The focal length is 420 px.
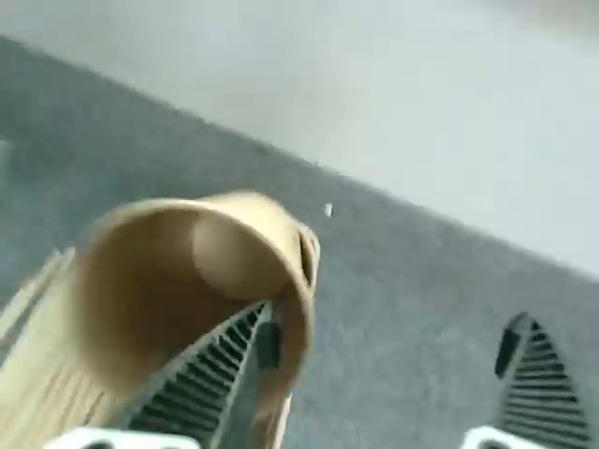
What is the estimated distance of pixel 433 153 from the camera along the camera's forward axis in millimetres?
440

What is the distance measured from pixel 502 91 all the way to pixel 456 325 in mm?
215

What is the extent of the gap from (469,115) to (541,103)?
5.9 centimetres

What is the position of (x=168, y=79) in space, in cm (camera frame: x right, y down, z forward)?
(-15.8, -16.8, 52.5)

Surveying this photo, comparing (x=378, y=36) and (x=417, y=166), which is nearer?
(x=378, y=36)

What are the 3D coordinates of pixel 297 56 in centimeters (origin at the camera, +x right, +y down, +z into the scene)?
(0.0, -16.1, 43.0)

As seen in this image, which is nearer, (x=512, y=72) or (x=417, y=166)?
(x=512, y=72)

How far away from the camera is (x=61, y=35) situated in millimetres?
545

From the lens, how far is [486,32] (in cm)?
34.2

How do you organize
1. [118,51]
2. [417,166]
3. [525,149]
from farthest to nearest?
[118,51] → [417,166] → [525,149]

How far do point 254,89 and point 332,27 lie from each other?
0.122m

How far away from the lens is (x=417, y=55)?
0.380 metres

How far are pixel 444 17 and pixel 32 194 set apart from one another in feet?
1.440

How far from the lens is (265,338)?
11.3 centimetres

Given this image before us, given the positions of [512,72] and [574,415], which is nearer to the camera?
[574,415]

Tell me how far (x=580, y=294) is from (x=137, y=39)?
0.561 meters

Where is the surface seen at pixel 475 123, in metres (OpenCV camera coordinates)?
(0.168, -0.087, 0.401)

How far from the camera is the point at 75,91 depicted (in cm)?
55.6

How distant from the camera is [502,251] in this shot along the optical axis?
18.13 inches

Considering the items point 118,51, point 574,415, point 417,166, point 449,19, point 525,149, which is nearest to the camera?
point 574,415

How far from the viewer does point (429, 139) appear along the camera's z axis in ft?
1.417

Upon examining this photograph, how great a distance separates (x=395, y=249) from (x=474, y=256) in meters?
0.085

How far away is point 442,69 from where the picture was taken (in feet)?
1.245
